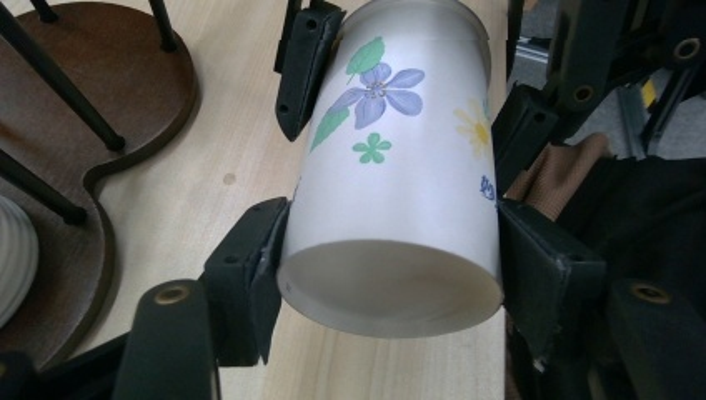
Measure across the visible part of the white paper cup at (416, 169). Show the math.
True size ≈ 4.1 cm
Endpoints: (303, 169), (492, 169)
Apparent size = 492 - 303 = 189 px
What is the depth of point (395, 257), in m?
0.066
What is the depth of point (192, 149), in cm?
18.6
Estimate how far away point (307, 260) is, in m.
0.070
